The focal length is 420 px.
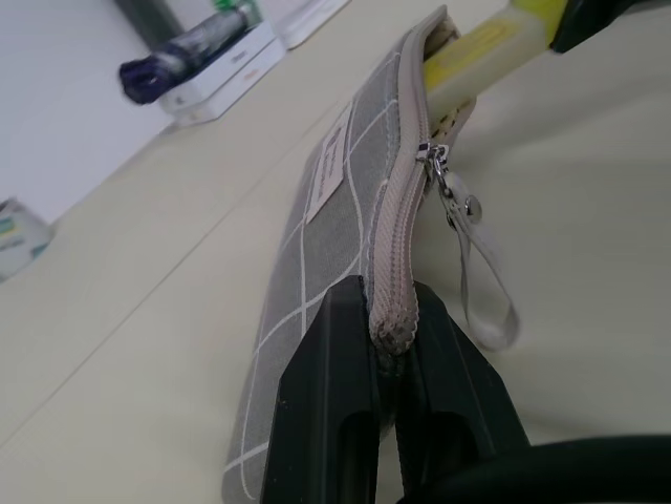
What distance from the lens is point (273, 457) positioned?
0.057 metres

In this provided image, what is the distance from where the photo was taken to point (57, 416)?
0.221 metres

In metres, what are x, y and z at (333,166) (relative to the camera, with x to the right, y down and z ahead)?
(0.000, -0.035, 0.167)

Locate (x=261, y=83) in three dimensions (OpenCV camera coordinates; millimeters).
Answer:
(-95, -222, 536)

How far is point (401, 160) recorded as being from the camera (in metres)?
0.102

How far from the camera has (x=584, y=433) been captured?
0.103 meters

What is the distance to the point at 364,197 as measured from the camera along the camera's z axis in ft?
0.413

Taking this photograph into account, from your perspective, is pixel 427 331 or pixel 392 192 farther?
pixel 392 192

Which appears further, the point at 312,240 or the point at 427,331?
the point at 312,240

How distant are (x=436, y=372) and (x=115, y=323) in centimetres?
25.8

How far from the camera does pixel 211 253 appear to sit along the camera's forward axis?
10.77 inches

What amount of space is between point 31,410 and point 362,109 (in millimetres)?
249

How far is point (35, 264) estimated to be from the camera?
1.482ft

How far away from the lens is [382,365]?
0.070 m

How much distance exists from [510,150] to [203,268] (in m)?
0.189

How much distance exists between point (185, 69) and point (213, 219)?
1.003 ft

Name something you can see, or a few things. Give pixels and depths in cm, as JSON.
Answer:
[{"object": "grid pouch", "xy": [347, 209], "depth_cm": 13.6}]

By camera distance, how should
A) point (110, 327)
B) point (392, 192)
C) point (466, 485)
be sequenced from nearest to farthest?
point (466, 485), point (392, 192), point (110, 327)
